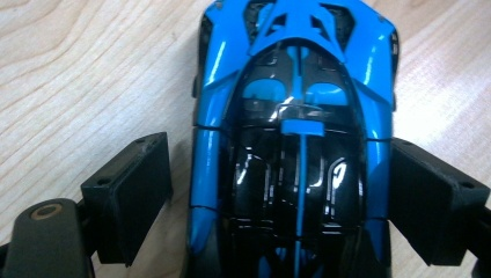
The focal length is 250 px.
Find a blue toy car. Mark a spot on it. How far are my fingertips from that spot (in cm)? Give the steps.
Where the fingertips would meet: pixel (266, 155), depth ~ 11.4 cm
Blue toy car: pixel (293, 92), depth ~ 7.0 cm
Ahead = object depth - fingertip depth = 7.0 - 11.4 = -4.4 cm
Right of the fingertips ~ 0.4 cm
Down from the fingertips ~ -2.1 cm
Distance = sqrt(ahead**2 + right**2 + down**2) = sqrt((-4.4)**2 + 0.4**2 + (-2.1)**2) = 4.9 cm
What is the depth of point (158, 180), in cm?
8.2
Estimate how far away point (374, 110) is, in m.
0.072
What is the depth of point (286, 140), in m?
0.067
